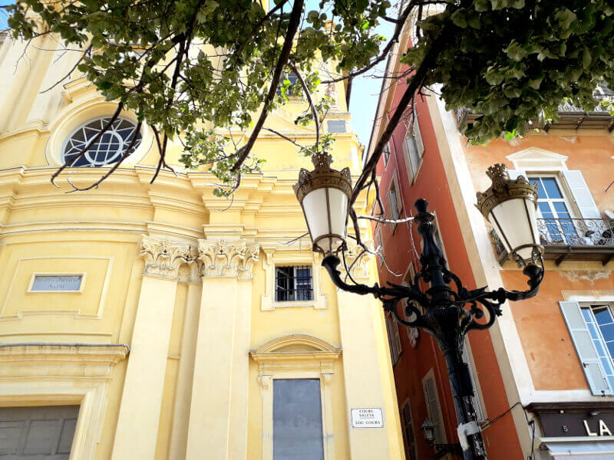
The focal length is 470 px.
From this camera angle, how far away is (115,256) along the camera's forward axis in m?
9.93

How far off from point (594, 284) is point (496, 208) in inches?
241

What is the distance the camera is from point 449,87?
360 centimetres

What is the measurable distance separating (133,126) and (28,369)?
648cm

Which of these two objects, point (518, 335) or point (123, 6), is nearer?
point (123, 6)

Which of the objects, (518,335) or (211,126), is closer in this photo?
(518,335)

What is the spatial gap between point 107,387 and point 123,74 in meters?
6.30

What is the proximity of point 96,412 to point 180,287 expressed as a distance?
2798mm

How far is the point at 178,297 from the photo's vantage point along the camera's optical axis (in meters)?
9.71

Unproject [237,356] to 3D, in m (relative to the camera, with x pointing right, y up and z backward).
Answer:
(-1.32, -2.40, -8.86)

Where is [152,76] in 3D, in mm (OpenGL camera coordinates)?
(-1366, 1359, -4121)

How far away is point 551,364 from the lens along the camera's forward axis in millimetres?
7938

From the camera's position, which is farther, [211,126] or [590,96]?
[211,126]

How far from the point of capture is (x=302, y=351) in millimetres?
8906

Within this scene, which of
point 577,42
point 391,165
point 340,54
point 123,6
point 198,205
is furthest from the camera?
point 391,165

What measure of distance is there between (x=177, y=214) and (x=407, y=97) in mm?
8012

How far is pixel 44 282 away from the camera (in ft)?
31.1

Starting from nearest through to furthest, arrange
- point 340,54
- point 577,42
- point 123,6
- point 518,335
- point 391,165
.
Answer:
point 577,42
point 123,6
point 340,54
point 518,335
point 391,165

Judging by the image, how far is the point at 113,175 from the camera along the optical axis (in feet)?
34.7

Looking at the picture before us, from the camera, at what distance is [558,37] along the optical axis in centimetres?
283

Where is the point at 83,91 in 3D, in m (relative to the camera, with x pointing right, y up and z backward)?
(-5.90, 3.66, -12.31)

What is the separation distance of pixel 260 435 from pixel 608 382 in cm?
589

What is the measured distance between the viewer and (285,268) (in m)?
10.2
